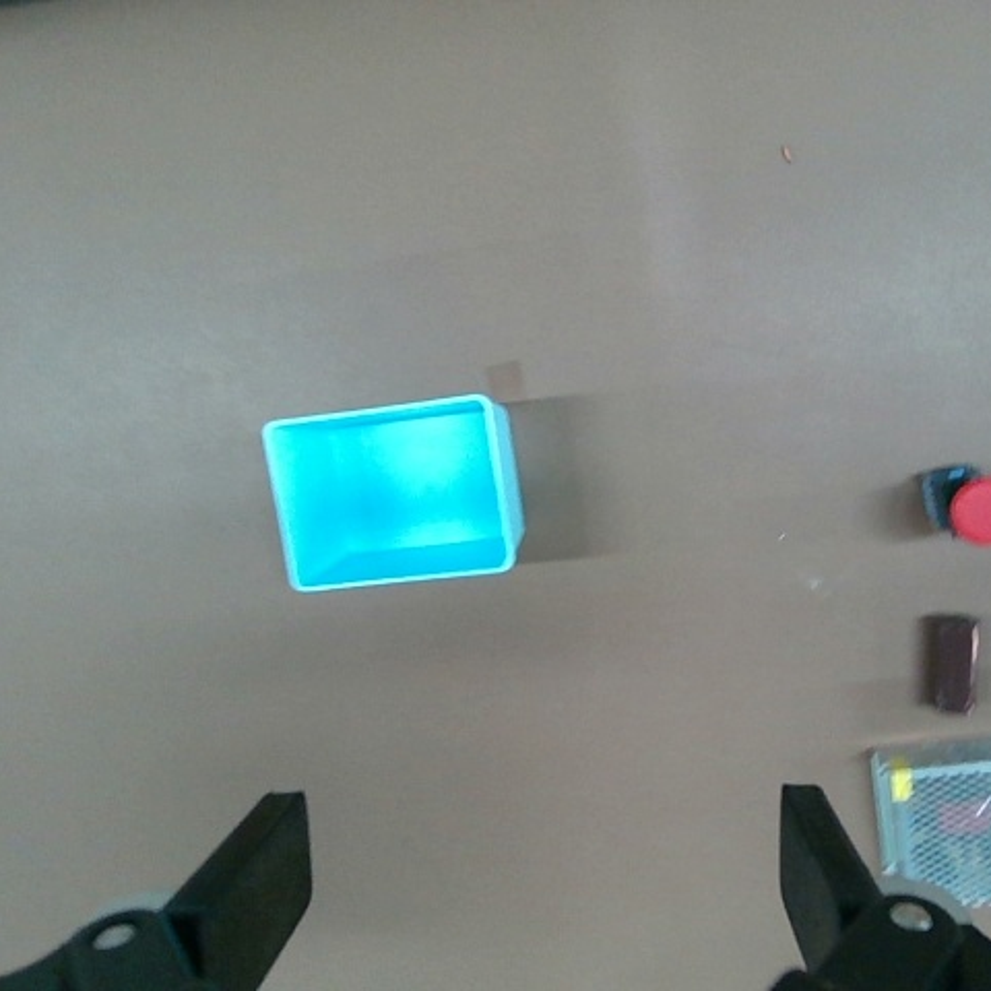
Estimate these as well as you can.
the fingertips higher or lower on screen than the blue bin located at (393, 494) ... Lower.
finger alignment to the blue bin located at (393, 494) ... 135 mm left, then 34 mm up.
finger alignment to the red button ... 228 mm right, then 36 mm up.
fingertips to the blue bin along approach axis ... 404 mm.
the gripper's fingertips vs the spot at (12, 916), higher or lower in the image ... Higher.
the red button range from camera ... 450 mm.
